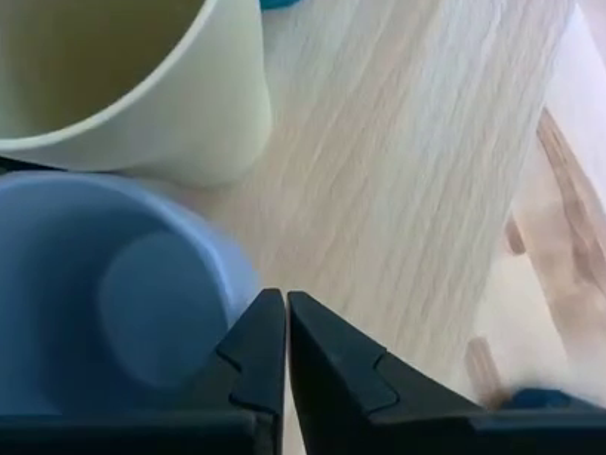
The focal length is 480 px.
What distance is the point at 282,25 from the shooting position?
20.4 cm

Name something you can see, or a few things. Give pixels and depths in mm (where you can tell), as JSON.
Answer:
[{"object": "periwinkle cup", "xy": [60, 319]}, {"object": "yellowish cup", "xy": [45, 52], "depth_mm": 124}]

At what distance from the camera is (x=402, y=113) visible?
0.656 feet

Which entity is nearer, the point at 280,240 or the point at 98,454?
the point at 98,454

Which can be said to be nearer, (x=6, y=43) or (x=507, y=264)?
(x=6, y=43)

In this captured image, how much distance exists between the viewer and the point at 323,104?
0.20 meters

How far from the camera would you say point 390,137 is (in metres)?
0.20

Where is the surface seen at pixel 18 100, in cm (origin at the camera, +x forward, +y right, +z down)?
(11.4, -7.1, -3.2)

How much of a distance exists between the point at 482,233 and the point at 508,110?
0.05 meters

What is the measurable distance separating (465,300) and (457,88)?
8.4 centimetres

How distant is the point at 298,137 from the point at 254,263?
0.181 feet

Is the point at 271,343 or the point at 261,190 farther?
the point at 261,190

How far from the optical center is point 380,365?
74 millimetres

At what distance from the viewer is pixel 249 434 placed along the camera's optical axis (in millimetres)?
35

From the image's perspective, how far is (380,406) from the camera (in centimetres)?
6.3

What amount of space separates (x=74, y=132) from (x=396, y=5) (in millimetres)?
165

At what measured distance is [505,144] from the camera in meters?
0.20

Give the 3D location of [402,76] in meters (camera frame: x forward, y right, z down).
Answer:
(0.201, 0.039, -0.061)
